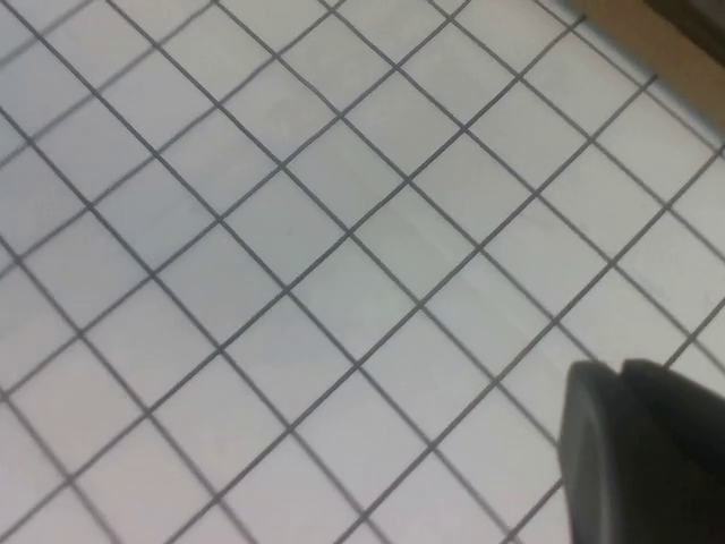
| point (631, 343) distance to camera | 31.1 centimetres |
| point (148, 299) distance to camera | 31.7 centimetres |
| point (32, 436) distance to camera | 30.1 centimetres |
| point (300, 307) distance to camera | 31.6 centimetres |
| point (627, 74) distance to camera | 34.7 centimetres |
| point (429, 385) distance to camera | 30.5 centimetres |
